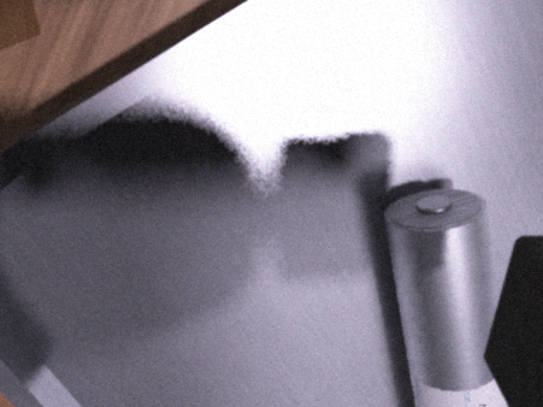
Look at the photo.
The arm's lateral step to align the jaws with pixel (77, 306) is four centimetres left.
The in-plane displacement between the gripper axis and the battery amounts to five centimetres right and three centimetres down.
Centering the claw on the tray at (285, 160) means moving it one centimetre right and zero centimetres up.
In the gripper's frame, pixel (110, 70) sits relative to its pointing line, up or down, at two centimetres up.
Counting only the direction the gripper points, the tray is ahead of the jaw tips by five centimetres.
